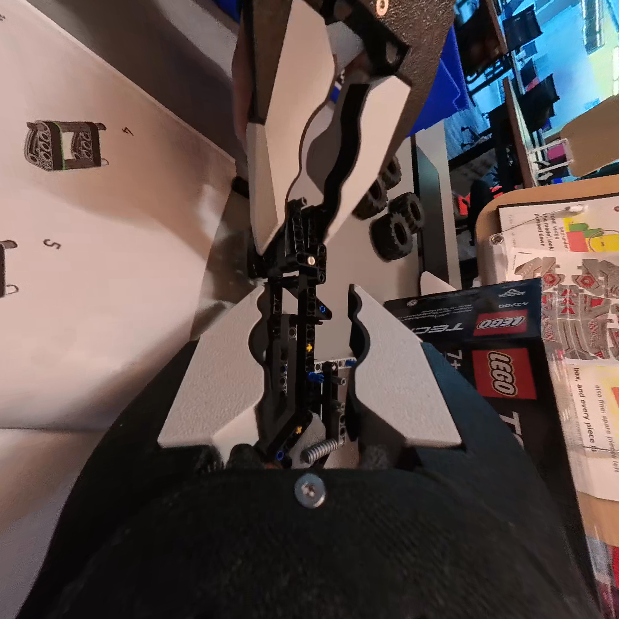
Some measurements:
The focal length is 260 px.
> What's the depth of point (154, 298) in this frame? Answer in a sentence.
Along the camera's viewing axis, point (154, 298) is 13.4 cm out.
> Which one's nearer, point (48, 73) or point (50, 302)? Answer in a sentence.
When point (48, 73) and point (50, 302) are compared by distance to the camera, the closer is point (50, 302).
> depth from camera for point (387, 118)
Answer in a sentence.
From the viewpoint of this photo, point (387, 118) is 13.2 cm away.
